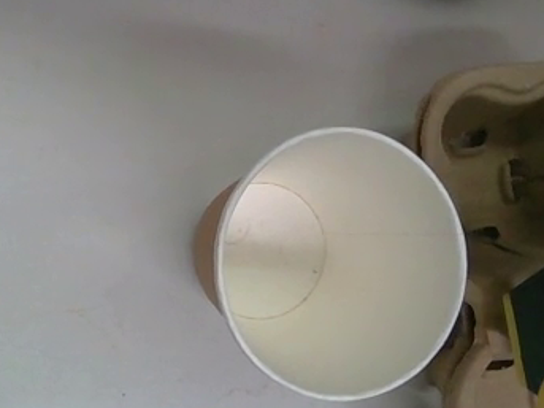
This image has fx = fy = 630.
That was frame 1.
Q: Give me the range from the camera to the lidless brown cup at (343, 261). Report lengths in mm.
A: 281
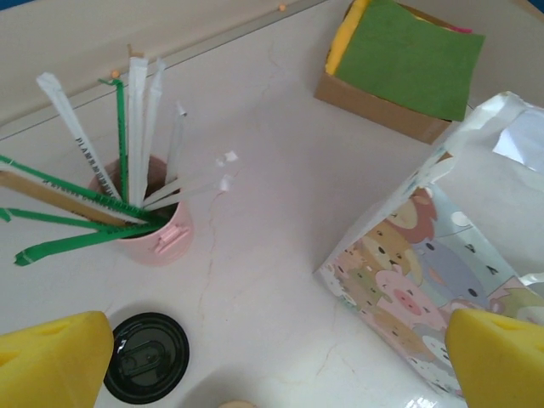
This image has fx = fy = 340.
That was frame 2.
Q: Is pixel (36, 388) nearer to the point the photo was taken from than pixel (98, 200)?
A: yes
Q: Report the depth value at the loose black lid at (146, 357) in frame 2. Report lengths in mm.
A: 366
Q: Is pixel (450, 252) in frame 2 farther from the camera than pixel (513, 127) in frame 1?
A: no
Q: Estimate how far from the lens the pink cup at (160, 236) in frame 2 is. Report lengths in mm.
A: 324
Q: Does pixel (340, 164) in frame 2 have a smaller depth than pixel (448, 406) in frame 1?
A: no
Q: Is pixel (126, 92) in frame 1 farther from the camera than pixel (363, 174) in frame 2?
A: no
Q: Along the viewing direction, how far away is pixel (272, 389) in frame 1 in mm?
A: 289
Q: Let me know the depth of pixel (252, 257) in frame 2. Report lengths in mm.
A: 431
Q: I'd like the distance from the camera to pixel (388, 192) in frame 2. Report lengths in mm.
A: 491
